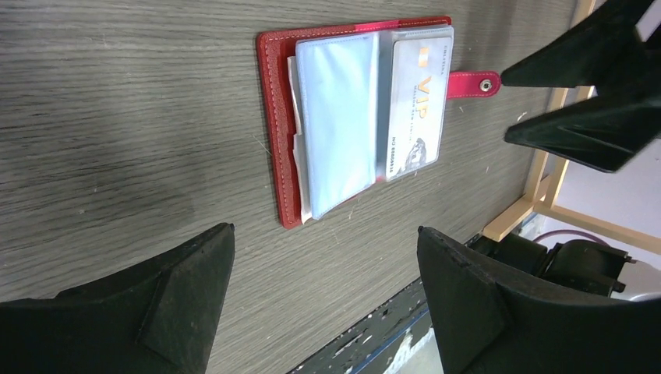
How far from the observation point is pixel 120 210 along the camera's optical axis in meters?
0.133

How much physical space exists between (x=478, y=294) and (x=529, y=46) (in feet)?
1.225

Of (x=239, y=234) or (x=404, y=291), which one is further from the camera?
(x=404, y=291)

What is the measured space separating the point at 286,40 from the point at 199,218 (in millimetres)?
93

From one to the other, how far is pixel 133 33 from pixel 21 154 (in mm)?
54

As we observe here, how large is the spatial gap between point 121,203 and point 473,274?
0.129 m

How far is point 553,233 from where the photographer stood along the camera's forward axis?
0.506 meters

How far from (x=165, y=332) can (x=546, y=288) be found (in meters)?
0.093

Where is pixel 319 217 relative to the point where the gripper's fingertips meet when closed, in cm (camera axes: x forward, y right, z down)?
(4.9, -0.4, -0.1)

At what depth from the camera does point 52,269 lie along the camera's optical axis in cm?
12.4

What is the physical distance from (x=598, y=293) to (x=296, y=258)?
36.7 cm

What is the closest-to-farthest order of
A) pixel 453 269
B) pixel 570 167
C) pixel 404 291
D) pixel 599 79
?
pixel 453 269 < pixel 599 79 < pixel 404 291 < pixel 570 167

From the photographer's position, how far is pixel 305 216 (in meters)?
0.201

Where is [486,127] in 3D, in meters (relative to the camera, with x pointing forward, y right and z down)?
(0.353, 0.165, -0.065)

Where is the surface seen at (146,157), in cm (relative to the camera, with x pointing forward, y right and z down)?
(13.3, -7.3, -1.3)

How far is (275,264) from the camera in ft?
0.671

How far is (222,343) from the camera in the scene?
19.6cm

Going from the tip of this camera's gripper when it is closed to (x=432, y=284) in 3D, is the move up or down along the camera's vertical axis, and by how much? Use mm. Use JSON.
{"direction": "down", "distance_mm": 18}

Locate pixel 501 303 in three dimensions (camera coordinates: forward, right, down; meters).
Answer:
(0.075, 0.039, 0.026)

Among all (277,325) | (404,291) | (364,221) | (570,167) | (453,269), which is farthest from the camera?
(570,167)

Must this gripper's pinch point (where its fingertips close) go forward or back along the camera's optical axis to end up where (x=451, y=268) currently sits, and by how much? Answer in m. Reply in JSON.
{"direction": "back", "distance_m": 0.044}

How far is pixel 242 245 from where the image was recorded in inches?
7.13

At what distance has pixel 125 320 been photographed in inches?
2.74

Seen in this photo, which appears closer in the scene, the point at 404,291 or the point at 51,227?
the point at 51,227

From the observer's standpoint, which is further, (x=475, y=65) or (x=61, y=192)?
(x=475, y=65)

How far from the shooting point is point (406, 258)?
32.3 centimetres

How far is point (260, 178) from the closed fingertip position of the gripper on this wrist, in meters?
0.048
